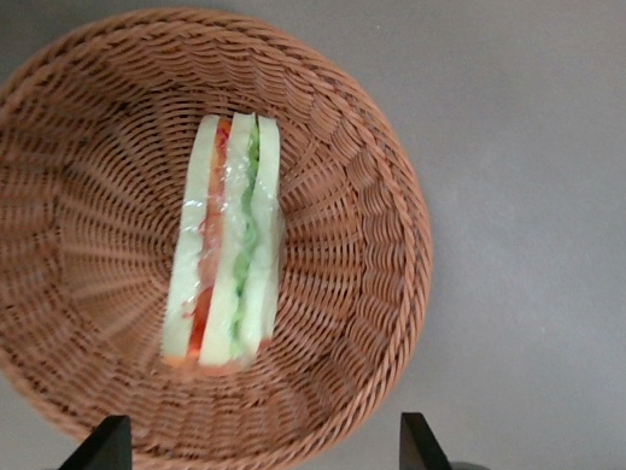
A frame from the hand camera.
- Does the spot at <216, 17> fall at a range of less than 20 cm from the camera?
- nope
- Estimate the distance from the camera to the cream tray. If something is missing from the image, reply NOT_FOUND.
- NOT_FOUND
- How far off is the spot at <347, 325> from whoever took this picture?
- 32.6 cm
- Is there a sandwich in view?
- yep
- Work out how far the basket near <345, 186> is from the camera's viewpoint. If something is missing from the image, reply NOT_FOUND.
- 30.4 cm
